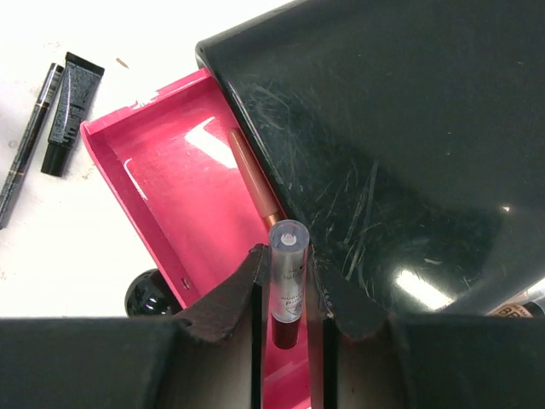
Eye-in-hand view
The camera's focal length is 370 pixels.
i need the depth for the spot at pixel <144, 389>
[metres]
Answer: 0.03
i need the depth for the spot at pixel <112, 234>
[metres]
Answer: 0.32
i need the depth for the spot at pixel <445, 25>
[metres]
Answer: 0.17
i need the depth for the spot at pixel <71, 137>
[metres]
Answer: 0.30
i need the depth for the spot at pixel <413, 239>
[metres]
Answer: 0.17
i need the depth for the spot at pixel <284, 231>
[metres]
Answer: 0.13
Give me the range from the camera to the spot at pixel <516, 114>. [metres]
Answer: 0.17
